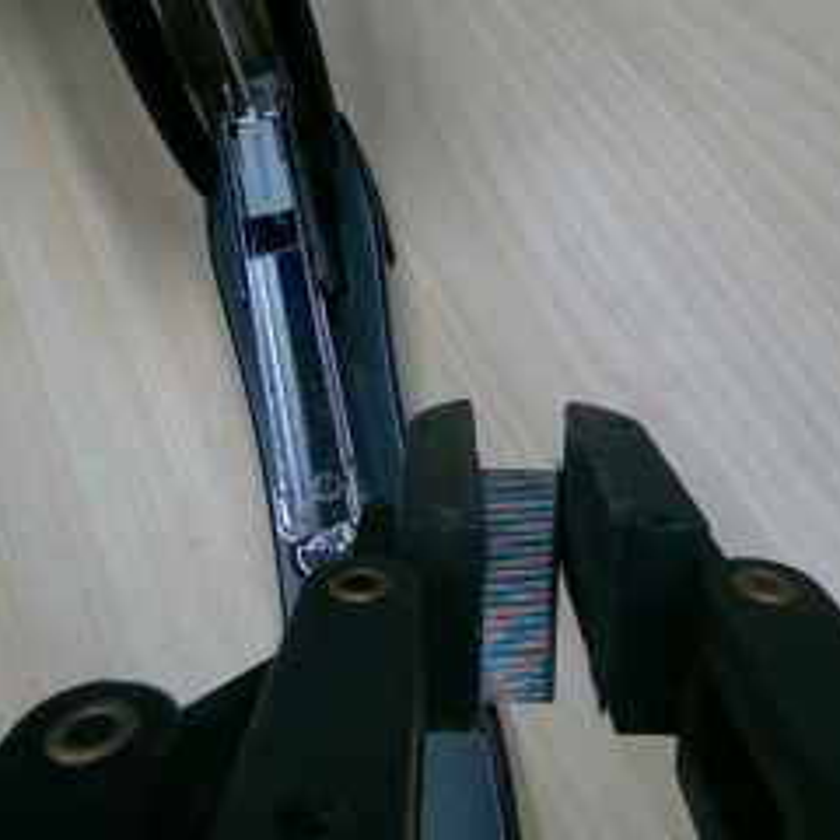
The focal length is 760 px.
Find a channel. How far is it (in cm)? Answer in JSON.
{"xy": [295, 372], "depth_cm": 18.2}
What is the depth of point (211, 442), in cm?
22.0
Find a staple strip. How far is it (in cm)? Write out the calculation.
Location: (519, 582)
Endpoints: (518, 702), (522, 471)
Span in the image = sqrt((522 - 518)**2 + (702 - 471)**2) = 231 px
Real span ~ 3.0 cm
Distance = focal length * real span / span in the image = 760 * 3.0 / 231 = 9.9 cm
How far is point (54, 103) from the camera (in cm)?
26.5
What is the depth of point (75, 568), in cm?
21.1
